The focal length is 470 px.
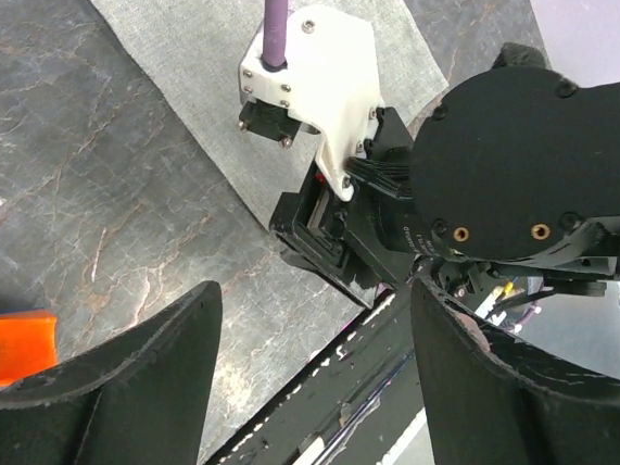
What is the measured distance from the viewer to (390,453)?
1.378ft

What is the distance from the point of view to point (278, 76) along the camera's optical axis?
173 mm

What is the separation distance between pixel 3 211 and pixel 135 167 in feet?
0.255

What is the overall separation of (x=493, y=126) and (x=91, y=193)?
245 mm

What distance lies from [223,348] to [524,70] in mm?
274

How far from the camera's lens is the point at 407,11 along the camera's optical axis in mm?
464

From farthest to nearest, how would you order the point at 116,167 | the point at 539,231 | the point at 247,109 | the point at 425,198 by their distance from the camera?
the point at 116,167, the point at 247,109, the point at 425,198, the point at 539,231

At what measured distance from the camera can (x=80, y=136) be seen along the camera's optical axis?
289 mm

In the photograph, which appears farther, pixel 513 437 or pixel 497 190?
pixel 497 190

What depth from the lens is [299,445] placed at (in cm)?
36.9

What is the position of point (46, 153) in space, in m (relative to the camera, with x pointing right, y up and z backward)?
(-0.155, 0.046, -0.278)

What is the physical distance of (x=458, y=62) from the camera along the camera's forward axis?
1.667 feet

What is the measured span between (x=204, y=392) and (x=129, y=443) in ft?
0.162

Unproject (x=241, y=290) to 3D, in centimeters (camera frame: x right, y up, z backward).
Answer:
(-5.0, -4.3, -34.7)

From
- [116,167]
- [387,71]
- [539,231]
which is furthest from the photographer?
[387,71]

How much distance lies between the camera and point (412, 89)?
18.19 inches

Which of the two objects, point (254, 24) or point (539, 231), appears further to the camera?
point (254, 24)

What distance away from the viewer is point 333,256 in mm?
239

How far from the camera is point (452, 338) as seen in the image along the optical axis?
100mm

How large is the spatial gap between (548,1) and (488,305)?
42.2 centimetres

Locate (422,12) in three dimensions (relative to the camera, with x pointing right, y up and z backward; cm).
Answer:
(11.6, 22.6, -47.8)

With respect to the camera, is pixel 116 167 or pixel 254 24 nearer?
pixel 116 167

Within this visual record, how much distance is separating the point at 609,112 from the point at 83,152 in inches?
10.89
